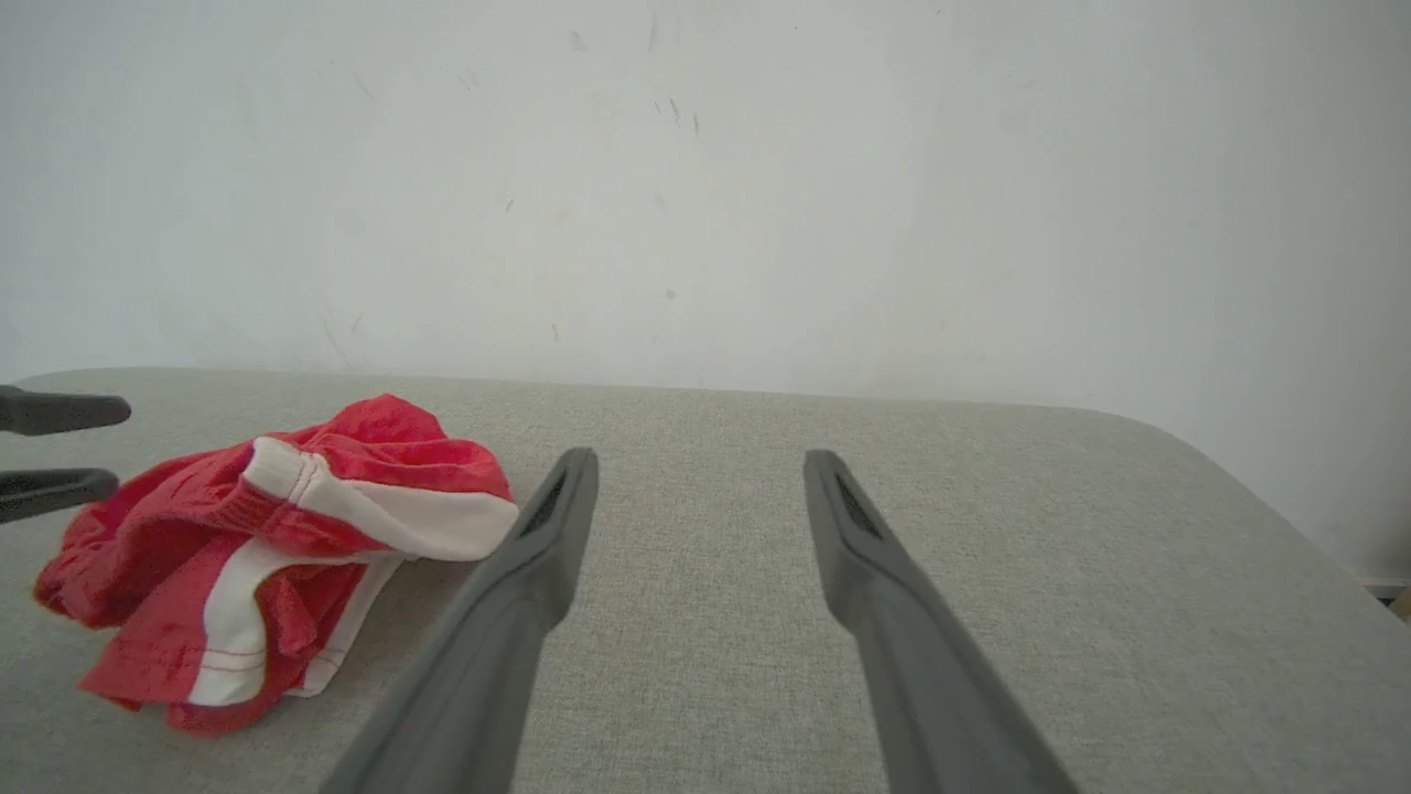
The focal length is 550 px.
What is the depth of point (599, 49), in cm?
44.4
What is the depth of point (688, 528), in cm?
28.5
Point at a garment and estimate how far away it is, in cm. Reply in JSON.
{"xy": [237, 555], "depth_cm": 17.9}
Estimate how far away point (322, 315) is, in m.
0.601
